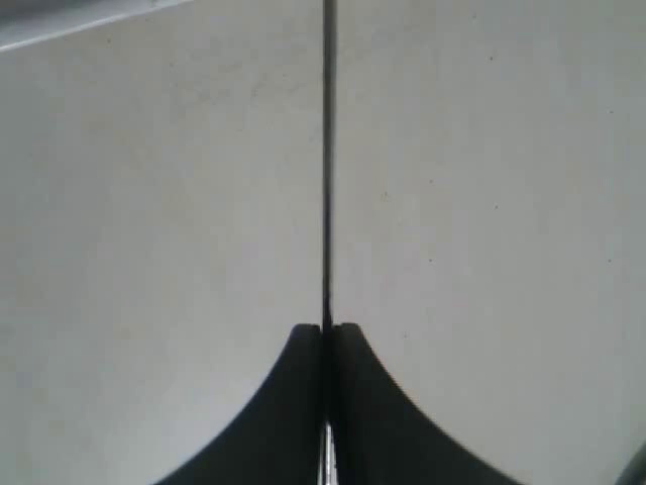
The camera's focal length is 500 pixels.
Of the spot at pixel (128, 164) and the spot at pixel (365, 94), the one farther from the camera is the spot at pixel (365, 94).
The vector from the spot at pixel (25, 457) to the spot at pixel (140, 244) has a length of 0.085 meters.
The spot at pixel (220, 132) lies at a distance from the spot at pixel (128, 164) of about 0.034 meters.
